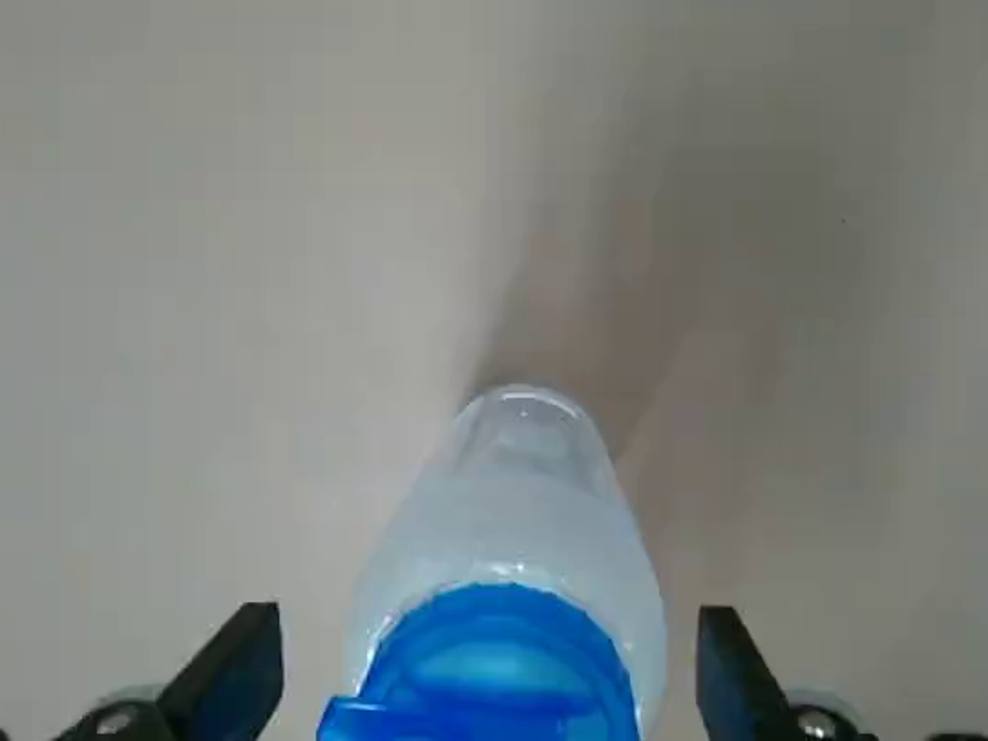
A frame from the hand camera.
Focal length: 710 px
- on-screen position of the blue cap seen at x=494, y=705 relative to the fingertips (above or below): below
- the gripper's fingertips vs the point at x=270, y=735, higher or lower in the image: higher
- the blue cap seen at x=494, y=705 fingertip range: 2 cm
